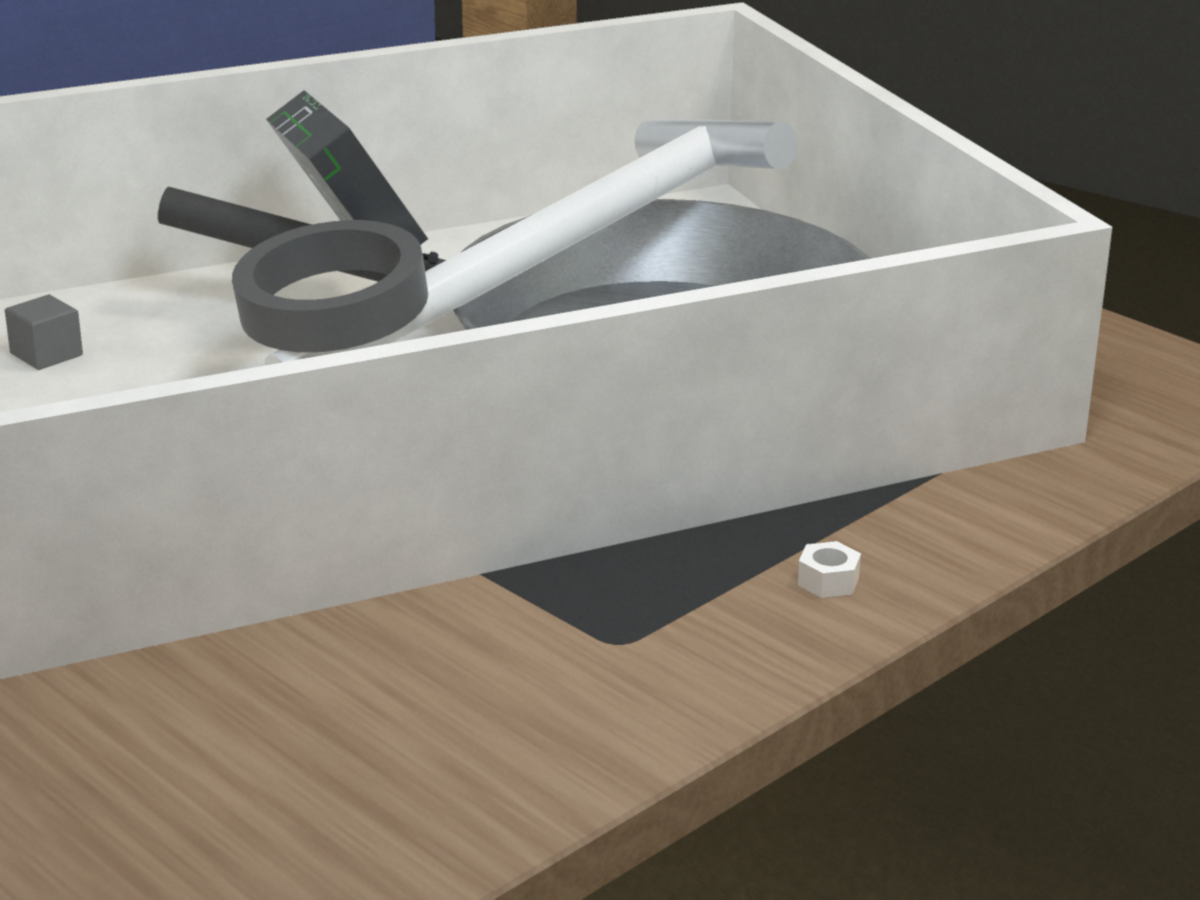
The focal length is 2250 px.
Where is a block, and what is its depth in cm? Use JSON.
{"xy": [43, 331], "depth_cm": 121.1}
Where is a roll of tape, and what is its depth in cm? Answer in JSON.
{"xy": [334, 314], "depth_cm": 110.7}
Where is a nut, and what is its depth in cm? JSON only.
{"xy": [829, 569], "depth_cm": 102.2}
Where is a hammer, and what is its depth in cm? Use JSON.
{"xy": [595, 208], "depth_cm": 123.1}
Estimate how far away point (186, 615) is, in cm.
98.7
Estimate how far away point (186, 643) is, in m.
0.989
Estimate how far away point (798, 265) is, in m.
1.291
